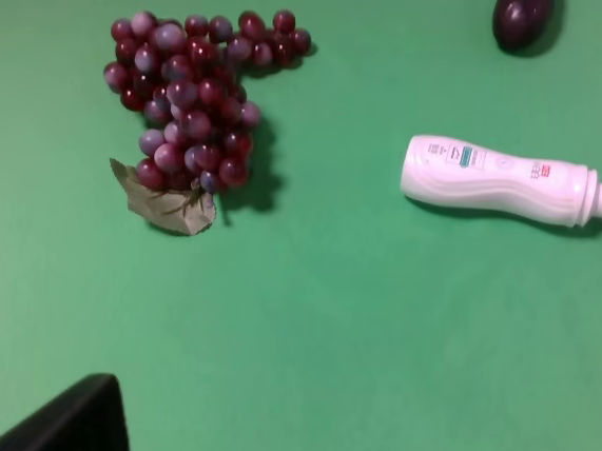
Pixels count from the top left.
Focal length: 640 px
[request] Distance the end effector must still advance to draw even with the eggplant at x=522, y=19 (centimeters)? A rough figure will do.
[reply] 35 cm
[request] By how much, and which way, is the eggplant at x=522, y=19 off to the side of the gripper (centimeters)? A rough figure will do.
[reply] right 12 cm
[request] Using the camera on my hand, how far up or down is the eggplant at x=522, y=19 from where I point (centimeters)? A rough figure will do.
[reply] up 5 cm
